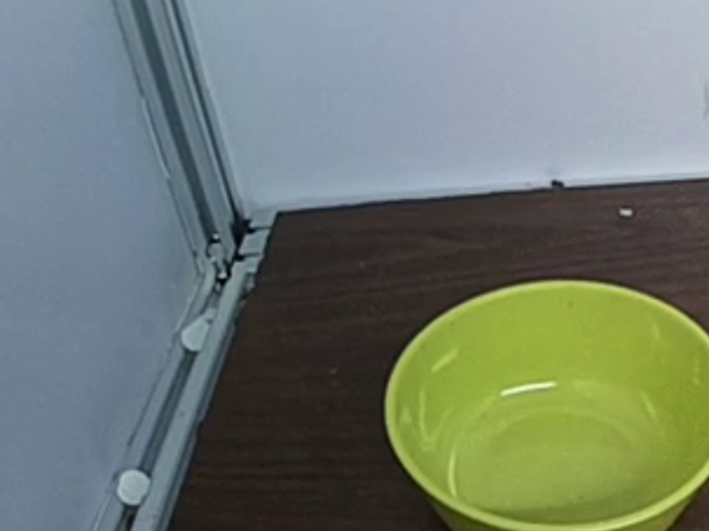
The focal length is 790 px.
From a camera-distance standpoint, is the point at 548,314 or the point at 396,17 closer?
the point at 548,314

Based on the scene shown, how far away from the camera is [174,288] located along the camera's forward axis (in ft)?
1.535

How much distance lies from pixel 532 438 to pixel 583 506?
1.36 inches

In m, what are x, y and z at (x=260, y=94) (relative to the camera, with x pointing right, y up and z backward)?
(-0.056, 0.103, -0.467)

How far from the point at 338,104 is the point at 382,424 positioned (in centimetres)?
21.9

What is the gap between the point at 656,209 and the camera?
408 millimetres

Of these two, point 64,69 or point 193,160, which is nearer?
point 64,69

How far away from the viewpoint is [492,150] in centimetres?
46.8

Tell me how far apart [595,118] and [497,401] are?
9.04 inches

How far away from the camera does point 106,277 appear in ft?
1.278

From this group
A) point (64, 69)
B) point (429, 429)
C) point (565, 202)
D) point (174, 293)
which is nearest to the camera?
point (429, 429)

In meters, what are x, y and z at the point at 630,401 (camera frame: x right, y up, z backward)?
(0.101, -0.049, -0.273)

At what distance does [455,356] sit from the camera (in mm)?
281

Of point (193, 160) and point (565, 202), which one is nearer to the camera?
point (565, 202)

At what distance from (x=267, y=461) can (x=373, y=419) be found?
0.153 ft

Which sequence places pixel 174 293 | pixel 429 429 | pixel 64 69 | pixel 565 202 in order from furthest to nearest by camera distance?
pixel 174 293, pixel 565 202, pixel 64 69, pixel 429 429

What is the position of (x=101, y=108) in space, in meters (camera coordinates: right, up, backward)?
(-0.133, 0.083, -0.394)

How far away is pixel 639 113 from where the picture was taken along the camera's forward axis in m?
0.441

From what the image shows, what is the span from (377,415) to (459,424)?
52 millimetres

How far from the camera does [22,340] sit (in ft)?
1.029

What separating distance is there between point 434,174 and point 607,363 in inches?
8.95

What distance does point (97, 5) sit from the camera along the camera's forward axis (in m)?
0.391

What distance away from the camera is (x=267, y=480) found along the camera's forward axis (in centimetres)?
30.2
